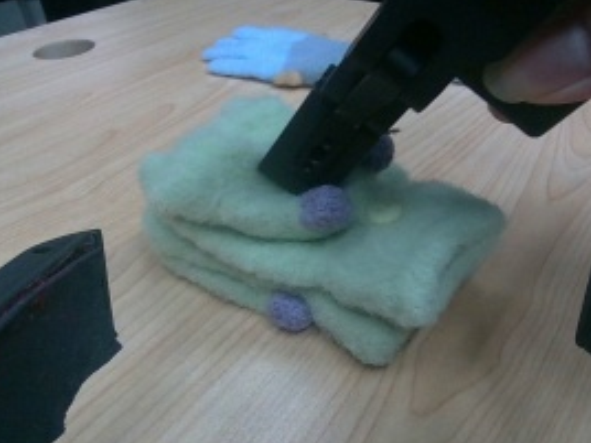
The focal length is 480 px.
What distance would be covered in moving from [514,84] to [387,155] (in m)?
0.066

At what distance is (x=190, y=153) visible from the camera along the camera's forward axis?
0.162 meters

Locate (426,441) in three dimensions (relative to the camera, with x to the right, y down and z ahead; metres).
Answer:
(0.036, 0.061, 0.129)

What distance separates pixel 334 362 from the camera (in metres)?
0.151

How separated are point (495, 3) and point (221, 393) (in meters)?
0.122

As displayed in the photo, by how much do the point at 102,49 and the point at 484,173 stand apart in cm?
32.5

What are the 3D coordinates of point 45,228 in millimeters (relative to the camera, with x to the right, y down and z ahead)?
(-110, 3, 212)

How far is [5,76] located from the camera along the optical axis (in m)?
0.365

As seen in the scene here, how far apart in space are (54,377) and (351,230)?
0.102m

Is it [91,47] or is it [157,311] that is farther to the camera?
[91,47]

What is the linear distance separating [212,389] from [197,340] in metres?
0.020

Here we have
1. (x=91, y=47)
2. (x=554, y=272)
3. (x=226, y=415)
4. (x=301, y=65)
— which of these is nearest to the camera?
(x=226, y=415)

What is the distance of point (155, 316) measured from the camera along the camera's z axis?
16.9 cm

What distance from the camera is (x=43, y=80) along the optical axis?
13.92 inches

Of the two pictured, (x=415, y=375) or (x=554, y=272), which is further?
(x=554, y=272)

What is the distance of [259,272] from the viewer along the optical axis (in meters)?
0.153

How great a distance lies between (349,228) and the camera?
150mm

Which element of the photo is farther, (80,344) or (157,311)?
(157,311)

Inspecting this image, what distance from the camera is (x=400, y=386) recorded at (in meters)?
0.143

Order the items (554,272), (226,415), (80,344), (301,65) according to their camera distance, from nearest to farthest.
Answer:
(80,344) < (226,415) < (554,272) < (301,65)

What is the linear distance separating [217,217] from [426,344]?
79 mm

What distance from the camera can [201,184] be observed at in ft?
0.497

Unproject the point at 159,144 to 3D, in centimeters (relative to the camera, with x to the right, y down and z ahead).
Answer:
(-7.5, -4.3, 26.8)
